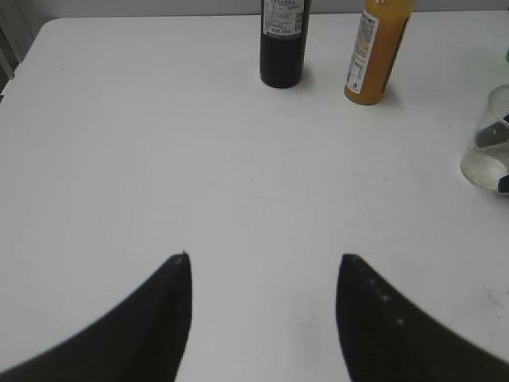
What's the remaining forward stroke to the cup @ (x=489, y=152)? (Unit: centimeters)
26.9 centimeters.
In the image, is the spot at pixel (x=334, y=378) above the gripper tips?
No.
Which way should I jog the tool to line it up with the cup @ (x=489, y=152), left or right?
Right.
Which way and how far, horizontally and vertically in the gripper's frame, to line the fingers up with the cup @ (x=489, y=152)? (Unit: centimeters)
22.3 centimeters to the right; 3.6 centimeters down.
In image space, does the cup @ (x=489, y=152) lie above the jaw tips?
Yes.
